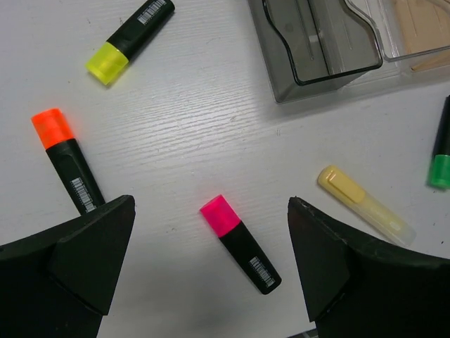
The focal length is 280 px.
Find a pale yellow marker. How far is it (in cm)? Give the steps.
Pixel: (362, 204)
Endpoints: (359, 216), (373, 198)
Span in pixels = sqrt((373 - 359)**2 + (216 - 198)**2) = 23 px
Real span ~ 2.4 cm
Depth = focal length * real span / span in pixels = 280 * 2.4 / 23 = 29.2 cm
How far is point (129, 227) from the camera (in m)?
0.143
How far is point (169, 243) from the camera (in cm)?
26.7
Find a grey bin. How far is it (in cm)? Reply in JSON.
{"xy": [316, 42], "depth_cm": 29.3}
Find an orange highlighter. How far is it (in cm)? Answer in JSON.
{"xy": [67, 162], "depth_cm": 24.6}
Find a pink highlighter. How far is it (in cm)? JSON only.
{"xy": [239, 243], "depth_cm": 25.8}
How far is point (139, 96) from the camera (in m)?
0.271
